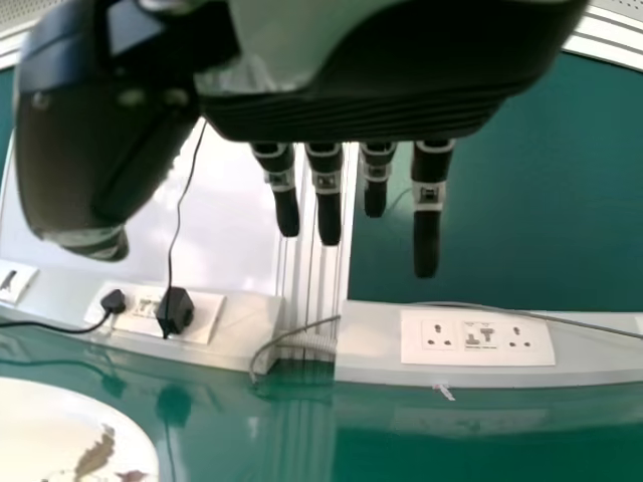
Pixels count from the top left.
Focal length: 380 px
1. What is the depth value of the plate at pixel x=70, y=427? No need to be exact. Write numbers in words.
Two hundred forty millimetres
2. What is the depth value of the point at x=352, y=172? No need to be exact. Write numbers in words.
Six hundred one millimetres
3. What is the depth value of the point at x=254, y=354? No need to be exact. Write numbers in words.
Four hundred ninety-four millimetres
